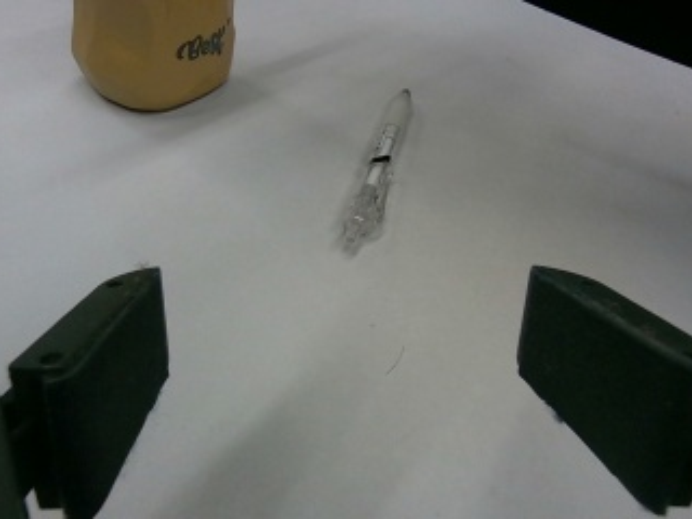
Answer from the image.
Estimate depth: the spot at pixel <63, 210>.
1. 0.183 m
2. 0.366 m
1

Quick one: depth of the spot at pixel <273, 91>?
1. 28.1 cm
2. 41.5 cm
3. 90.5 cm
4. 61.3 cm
1

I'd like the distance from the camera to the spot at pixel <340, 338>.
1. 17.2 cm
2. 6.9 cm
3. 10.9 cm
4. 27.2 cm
1

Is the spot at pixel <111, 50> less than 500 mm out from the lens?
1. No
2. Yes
2

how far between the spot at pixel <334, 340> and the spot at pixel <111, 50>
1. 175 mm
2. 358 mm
1

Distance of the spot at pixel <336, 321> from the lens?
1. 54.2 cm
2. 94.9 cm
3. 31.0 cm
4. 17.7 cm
4

